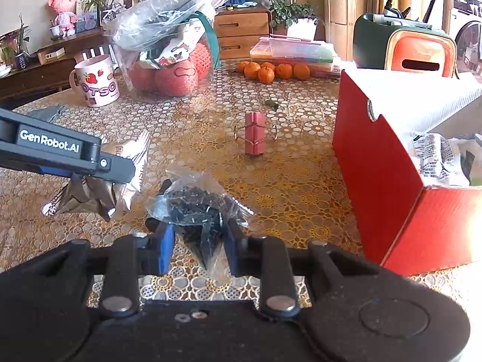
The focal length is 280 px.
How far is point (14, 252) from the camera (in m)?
0.261
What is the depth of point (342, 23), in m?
1.421
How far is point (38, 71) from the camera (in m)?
1.837
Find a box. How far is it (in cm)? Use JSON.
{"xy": [416, 227], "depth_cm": 14.1}
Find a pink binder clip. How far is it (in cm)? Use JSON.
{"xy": [254, 138], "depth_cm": 32.8}
